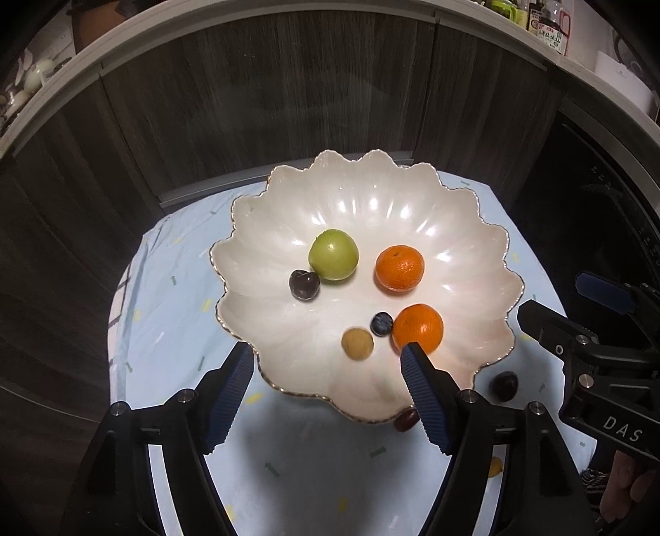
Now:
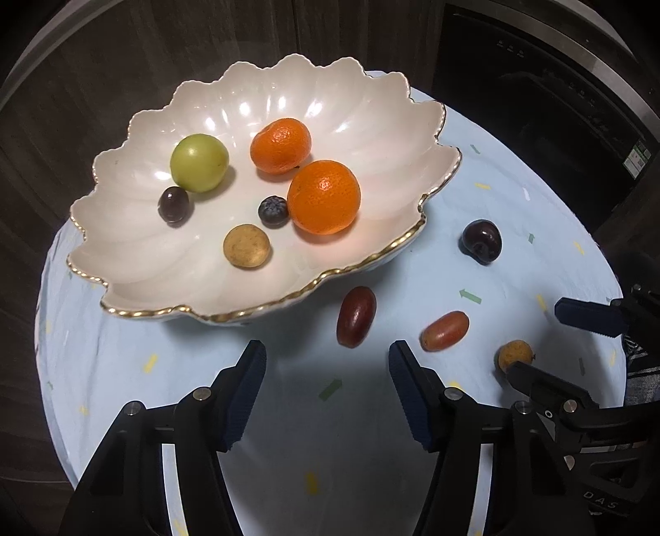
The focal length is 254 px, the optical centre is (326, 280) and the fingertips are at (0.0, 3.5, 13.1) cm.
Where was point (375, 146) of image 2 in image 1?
[464, 288]
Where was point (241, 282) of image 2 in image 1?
[348, 369]
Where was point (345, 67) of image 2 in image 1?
[463, 200]
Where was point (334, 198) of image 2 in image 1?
[425, 341]
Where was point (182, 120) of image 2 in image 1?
[318, 191]
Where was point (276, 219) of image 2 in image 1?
[383, 332]
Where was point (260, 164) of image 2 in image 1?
[381, 277]
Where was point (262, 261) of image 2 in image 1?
[365, 356]
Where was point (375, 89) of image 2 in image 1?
[481, 235]
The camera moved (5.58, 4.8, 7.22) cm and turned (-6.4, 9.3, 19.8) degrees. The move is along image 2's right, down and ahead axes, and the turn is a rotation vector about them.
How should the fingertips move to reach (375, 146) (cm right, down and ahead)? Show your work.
In image 1: (464, 288)
Lens distortion: too large to triangulate
Estimated depth ≈ 18.7 cm
Right of the camera ≈ 4.0 cm
Down from the camera ≈ -11.1 cm
From the fingertips = (right, down, depth) - fingertips = (4.0, -11.1, 18.7) - (0.0, 3.5, 13.1) = (4.0, -14.6, 5.6) cm
Would closing now pinch that exact spot? no
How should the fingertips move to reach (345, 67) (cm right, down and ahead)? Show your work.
In image 1: (463, 200)
Lens distortion: too large to triangulate
Estimated depth ≈ 18.5 cm
Right of the camera ≈ 1.9 cm
Down from the camera ≈ -21.0 cm
From the fingertips = (right, down, depth) - fingertips = (1.9, -21.0, 18.5) - (0.0, 3.5, 13.1) = (1.9, -24.5, 5.4) cm
Would closing now pinch that exact spot? no
